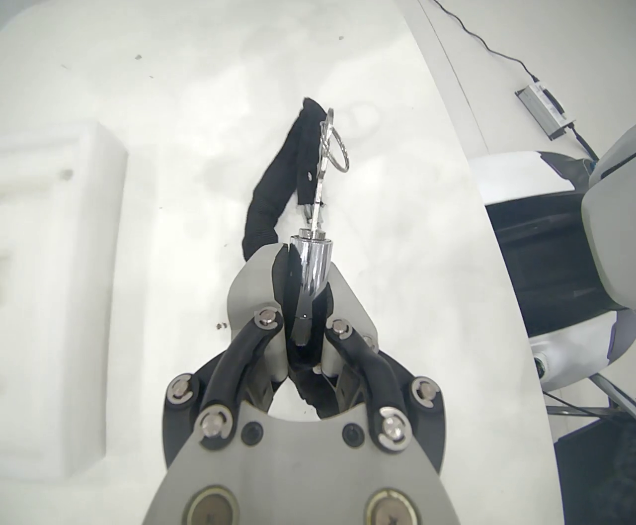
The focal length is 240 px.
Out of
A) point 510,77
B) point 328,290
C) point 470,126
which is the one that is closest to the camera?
point 328,290

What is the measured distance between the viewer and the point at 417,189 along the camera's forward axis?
0.252 metres

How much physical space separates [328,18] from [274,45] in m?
0.090

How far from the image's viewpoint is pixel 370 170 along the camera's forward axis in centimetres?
25.4

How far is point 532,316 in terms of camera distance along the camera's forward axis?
0.508 m

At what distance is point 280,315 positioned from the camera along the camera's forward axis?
8.9 cm

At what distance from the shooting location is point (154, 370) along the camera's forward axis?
0.665ft

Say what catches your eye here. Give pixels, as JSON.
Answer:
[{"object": "key", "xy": [320, 171]}]

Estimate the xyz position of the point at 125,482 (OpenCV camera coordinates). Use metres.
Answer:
(-0.151, 0.182, 0.182)

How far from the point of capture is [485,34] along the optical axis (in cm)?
113.1

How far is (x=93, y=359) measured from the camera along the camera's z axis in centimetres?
19.1

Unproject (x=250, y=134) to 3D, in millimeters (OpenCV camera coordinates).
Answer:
(-59, -145, 257)

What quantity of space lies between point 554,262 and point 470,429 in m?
0.554

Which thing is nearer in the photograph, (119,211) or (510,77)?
(119,211)

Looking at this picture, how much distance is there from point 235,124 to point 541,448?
17.77 inches

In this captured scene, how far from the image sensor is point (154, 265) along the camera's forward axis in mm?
222

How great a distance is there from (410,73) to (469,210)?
0.191m

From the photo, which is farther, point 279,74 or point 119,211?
point 279,74
